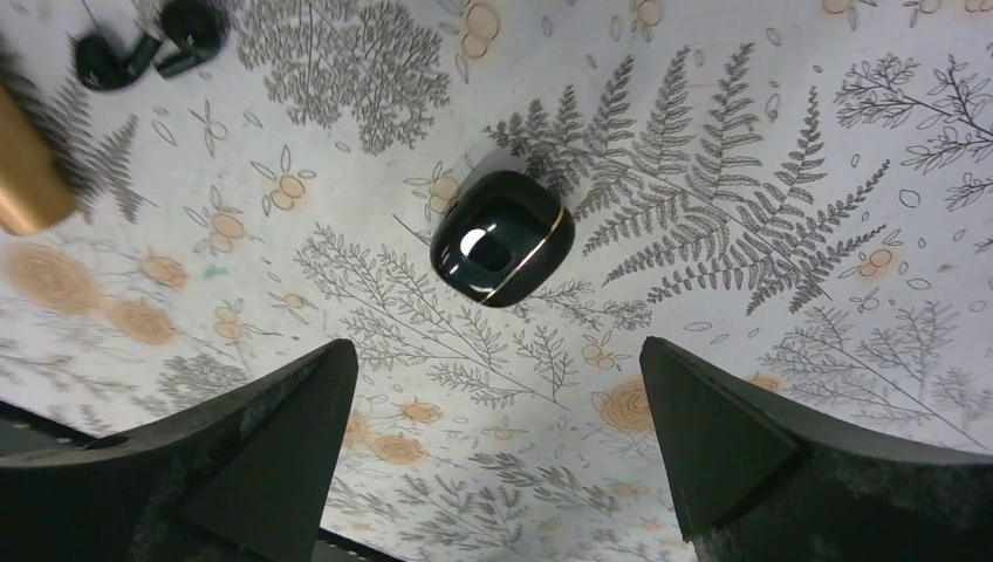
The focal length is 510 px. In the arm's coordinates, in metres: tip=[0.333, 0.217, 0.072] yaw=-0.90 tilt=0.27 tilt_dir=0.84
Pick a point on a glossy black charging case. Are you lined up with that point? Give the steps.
Glossy black charging case: at (501, 245)
Where the gripper would land: (505, 267)
Offset right in the picture ≈ 0.000 m
Offset up in the picture ≈ 0.009 m
Picture right, in the arm's axes = (cos(yaw), sin(yaw)) = (cos(-0.90), sin(-0.90)) = (0.622, -0.783)
Picture up, in the arm's axes = (-sin(yaw), cos(yaw)) = (0.783, 0.622)
Move = offset right × picture right + offset up × picture up = 0.000 × (0.622, -0.783) + 0.009 × (0.783, 0.622) = (0.007, 0.006) m
Target = tip + move = (0.333, 0.217) + (0.007, 0.006) = (0.340, 0.223) m
Distance to move = √(0.007² + 0.006²) = 0.009 m
Lined up (within 0.02 m)? 0.009 < 0.02, so yes
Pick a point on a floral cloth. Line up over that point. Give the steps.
Floral cloth: at (753, 135)
Where the gripper would land: (505, 267)
Offset right in the picture ≈ 0.087 m
Offset up in the picture ≈ 0.042 m
Picture right, in the arm's axes = (cos(yaw), sin(yaw)) = (cos(-0.90), sin(-0.90)) = (0.622, -0.783)
Picture up, in the arm's axes = (-sin(yaw), cos(yaw)) = (0.783, 0.622)
Move = offset right × picture right + offset up × picture up = 0.087 × (0.622, -0.783) + 0.042 × (0.783, 0.622) = (0.087, -0.042) m
Target = tip + move = (0.333, 0.217) + (0.087, -0.042) = (0.420, 0.175) m
Distance to move = √(0.087² + (-0.042)²) = 0.097 m
Lined up before the move (within 0.02 m)? 0.097 ≥ 0.02, so no
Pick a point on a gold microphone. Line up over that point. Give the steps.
Gold microphone: at (35, 193)
Where the gripper would land: (505, 267)
Offset right in the picture ≈ -0.170 m
Offset up in the picture ≈ 0.026 m
Picture right, in the arm's axes = (cos(yaw), sin(yaw)) = (cos(-0.90), sin(-0.90)) = (0.622, -0.783)
Picture up, in the arm's axes = (-sin(yaw), cos(yaw)) = (0.783, 0.622)
Move = offset right × picture right + offset up × picture up = -0.170 × (0.622, -0.783) + 0.026 × (0.783, 0.622) = (-0.085, 0.149) m
Target = tip + move = (0.333, 0.217) + (-0.085, 0.149) = (0.248, 0.366) m
Distance to move = √((-0.085)² + 0.149²) = 0.172 m
Lined up before the move (within 0.02 m)? 0.172 ≥ 0.02, so no
